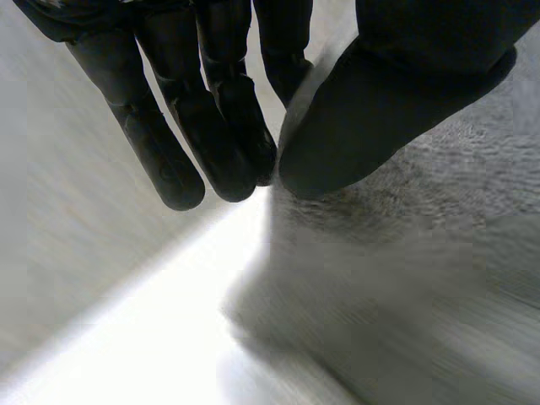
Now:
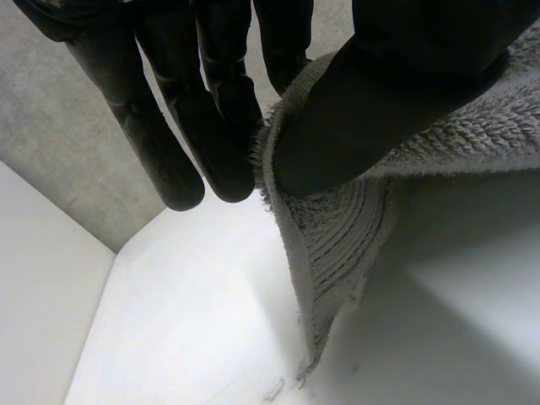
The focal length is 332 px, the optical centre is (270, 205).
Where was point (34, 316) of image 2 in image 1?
out of view
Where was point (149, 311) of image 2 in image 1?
out of view
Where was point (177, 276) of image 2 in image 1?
out of view
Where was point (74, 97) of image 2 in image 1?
out of view
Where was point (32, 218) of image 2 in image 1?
out of view
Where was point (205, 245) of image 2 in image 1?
out of view
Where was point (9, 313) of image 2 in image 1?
out of view
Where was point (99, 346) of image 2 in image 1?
out of view
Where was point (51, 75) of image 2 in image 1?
out of view
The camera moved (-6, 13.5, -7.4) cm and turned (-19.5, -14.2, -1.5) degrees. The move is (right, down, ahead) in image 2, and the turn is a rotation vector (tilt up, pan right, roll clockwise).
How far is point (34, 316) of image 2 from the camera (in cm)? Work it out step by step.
Same point in image 1: out of view, so can't triangulate
Depth by eye ≈ 43.2 cm
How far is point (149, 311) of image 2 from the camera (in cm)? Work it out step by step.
Same point in image 1: out of view, so can't triangulate
Depth by eye ≈ 40.9 cm
